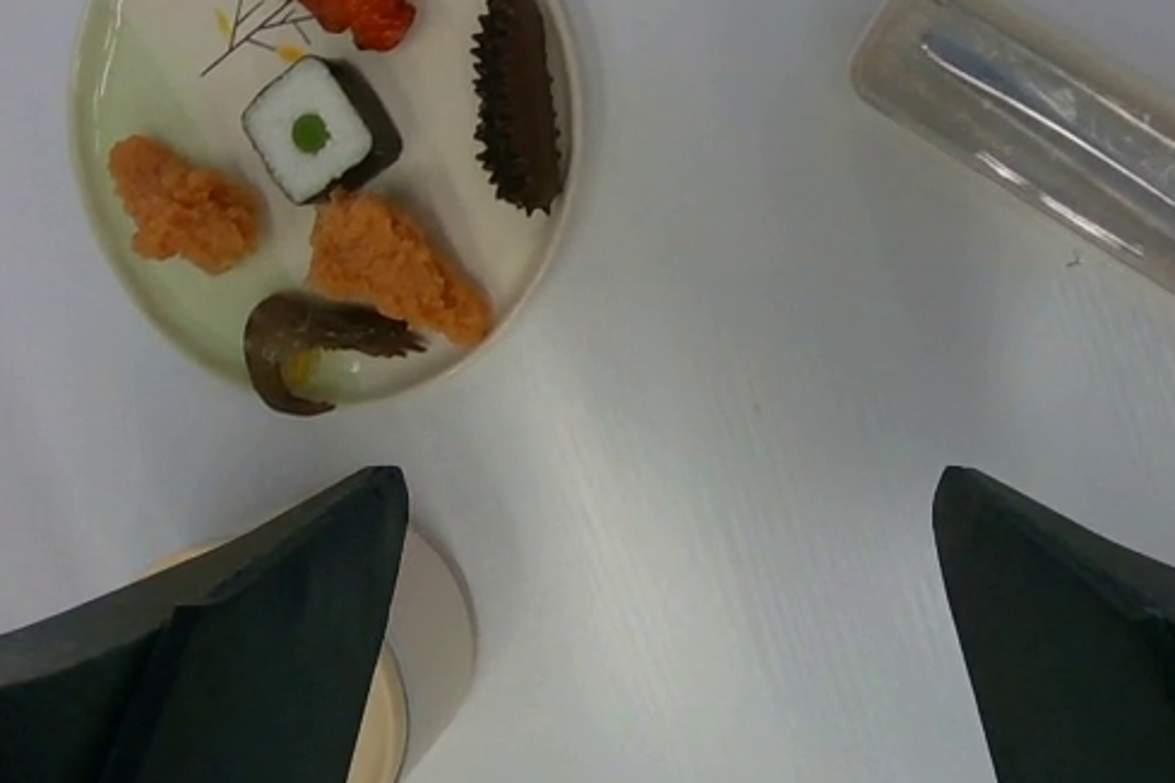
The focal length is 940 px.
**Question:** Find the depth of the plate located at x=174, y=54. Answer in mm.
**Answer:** 360 millimetres

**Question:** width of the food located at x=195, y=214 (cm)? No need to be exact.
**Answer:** 4 centimetres

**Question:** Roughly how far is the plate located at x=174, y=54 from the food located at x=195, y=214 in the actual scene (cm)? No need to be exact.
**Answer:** 8 centimetres

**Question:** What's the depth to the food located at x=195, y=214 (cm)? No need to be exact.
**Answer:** 33 centimetres

